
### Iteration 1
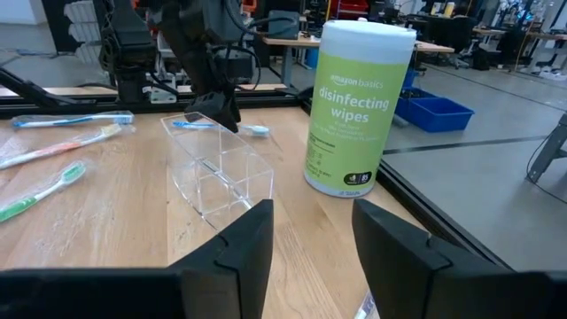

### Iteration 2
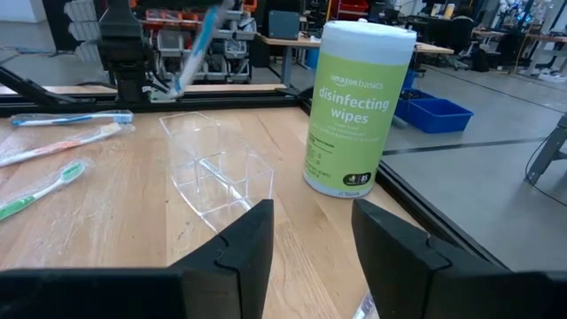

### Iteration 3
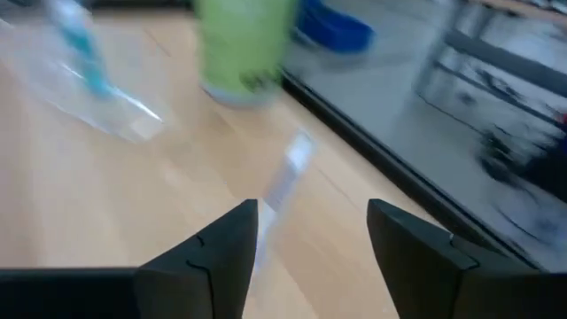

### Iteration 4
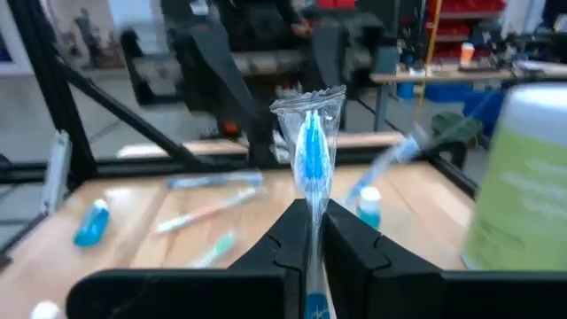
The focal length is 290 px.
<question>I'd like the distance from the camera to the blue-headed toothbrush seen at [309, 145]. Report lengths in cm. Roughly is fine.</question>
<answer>11</answer>
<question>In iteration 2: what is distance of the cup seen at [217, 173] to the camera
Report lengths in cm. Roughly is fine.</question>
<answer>42</answer>
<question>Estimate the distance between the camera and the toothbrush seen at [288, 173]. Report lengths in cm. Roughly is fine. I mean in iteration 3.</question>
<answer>28</answer>
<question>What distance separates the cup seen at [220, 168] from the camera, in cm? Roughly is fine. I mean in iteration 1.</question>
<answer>43</answer>
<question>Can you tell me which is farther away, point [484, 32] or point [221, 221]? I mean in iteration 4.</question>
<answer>point [484, 32]</answer>
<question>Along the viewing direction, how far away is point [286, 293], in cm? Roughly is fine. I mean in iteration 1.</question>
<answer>26</answer>
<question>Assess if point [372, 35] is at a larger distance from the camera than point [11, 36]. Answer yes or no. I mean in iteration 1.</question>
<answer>No</answer>
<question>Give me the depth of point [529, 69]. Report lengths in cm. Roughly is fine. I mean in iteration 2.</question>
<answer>523</answer>
